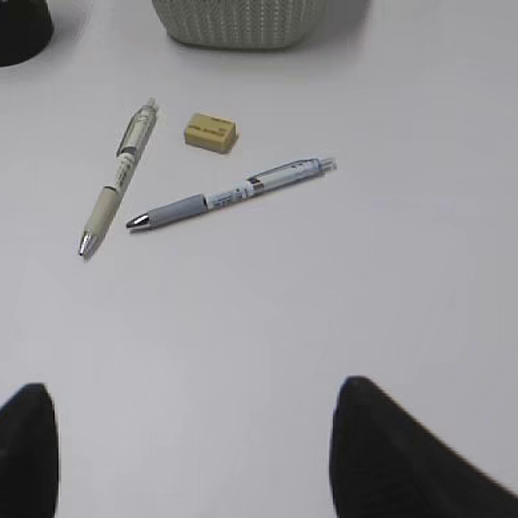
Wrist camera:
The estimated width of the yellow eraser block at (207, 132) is 23mm.
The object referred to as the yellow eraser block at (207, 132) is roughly 35mm long.
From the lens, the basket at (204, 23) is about 490mm away.
